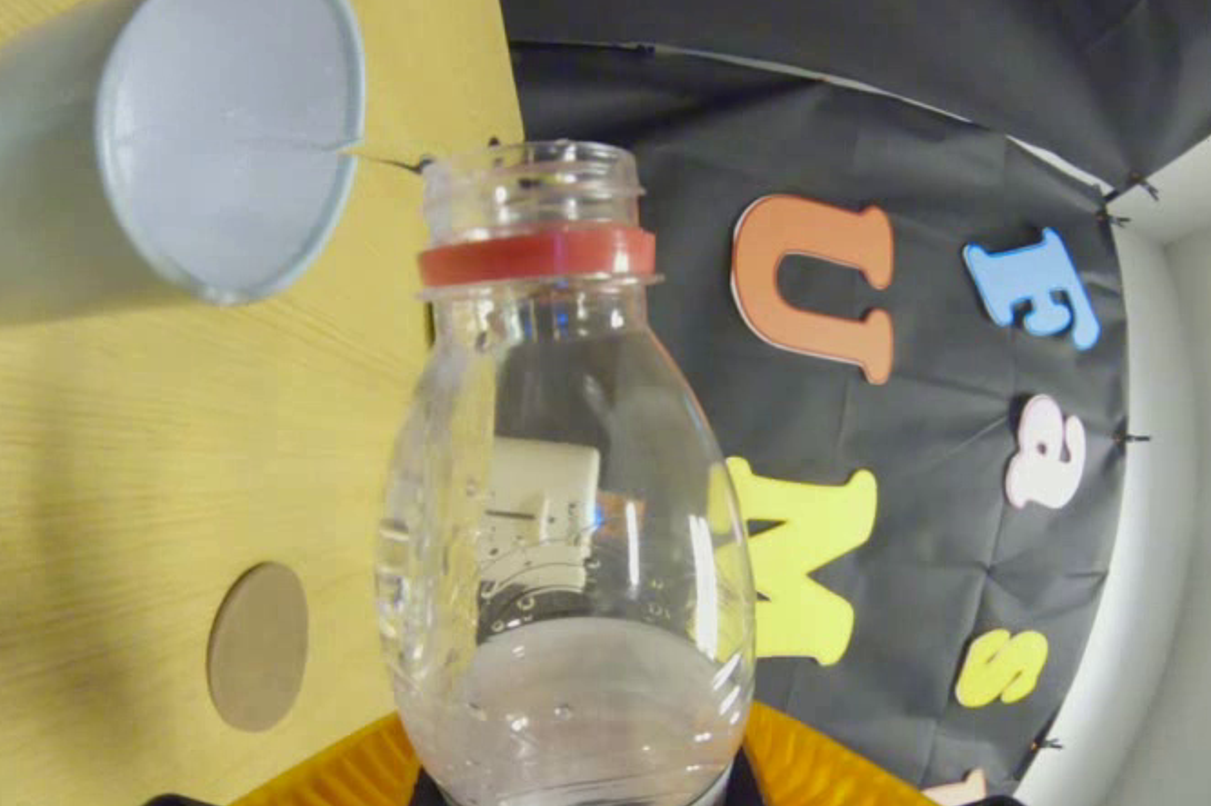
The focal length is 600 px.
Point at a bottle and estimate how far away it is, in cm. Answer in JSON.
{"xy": [569, 590], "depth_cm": 8.0}
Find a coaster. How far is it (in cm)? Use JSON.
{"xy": [260, 645], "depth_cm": 33.5}
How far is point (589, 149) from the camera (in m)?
0.075
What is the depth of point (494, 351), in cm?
8.1
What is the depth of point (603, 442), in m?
0.079
